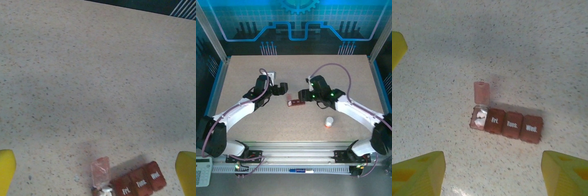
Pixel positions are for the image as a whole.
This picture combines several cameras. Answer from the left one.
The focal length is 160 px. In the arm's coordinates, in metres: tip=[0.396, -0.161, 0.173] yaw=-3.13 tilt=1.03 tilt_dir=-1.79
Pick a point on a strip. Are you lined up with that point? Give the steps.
Strip: at (138, 184)
Spot straight below the gripper: (55, 177)
Offset right in the picture ≈ 0.118 m
Offset up in the picture ≈ -0.006 m
Picture right, in the arm's axes = (cos(yaw), sin(yaw)) = (cos(-3.13), sin(-3.13)) = (-1.000, -0.012)
Picture up, in the arm's axes = (-sin(yaw), cos(yaw)) = (0.012, -1.000)
Move = offset right · picture right + offset up · picture up = 0.118 · (-1.000, -0.012) + (-0.006) · (0.012, -1.000) = (-0.118, 0.005) m
New position = tip + move = (0.396, -0.161) + (-0.118, 0.005) = (0.278, -0.156) m
Distance to move = √((-0.118)² + 0.005²) = 0.118 m
Lined up (within 0.02 m)? 0.118 ≥ 0.02, so no
